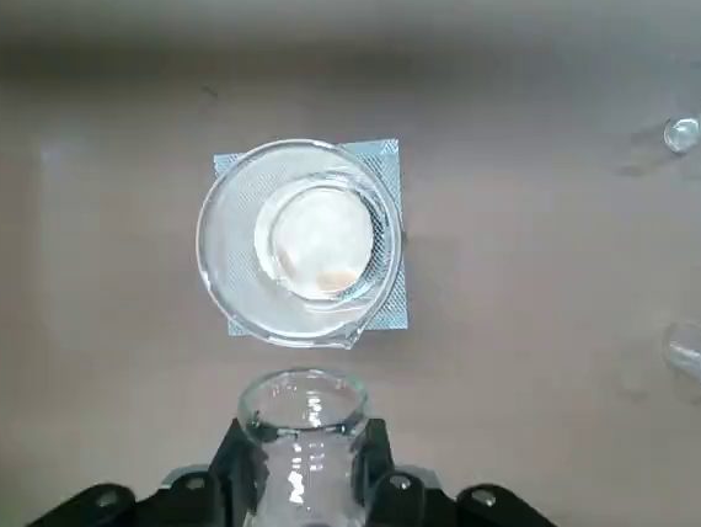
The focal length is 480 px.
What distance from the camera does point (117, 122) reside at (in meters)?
0.459

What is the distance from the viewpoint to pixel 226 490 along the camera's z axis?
11.1 cm

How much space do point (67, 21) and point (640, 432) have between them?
67.6cm

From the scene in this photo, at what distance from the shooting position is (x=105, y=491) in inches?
3.94

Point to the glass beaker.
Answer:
[231,239]

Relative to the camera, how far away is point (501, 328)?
45.3cm

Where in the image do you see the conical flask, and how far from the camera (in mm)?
(304, 491), 125 mm

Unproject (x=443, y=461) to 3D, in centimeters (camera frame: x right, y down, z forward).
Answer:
(9.1, 19.4, 46.5)

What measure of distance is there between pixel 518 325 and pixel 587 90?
0.222m

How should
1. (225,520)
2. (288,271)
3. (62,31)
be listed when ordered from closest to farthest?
(225,520)
(288,271)
(62,31)

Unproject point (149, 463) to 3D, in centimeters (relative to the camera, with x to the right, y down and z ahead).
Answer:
(-20.9, 20.8, 48.2)

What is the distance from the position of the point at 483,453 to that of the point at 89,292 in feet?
1.393

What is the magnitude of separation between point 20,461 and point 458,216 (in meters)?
0.520

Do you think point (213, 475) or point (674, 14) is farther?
point (674, 14)

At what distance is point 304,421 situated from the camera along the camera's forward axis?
13.2 centimetres

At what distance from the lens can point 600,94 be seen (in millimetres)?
434

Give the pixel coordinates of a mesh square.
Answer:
(388,171)

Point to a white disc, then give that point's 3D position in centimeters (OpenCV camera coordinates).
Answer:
[315,239], at (-2.4, -1.6, 32.2)

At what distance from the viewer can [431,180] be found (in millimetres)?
447

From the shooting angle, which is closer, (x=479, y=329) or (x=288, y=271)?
(x=288, y=271)

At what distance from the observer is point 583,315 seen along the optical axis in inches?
17.65
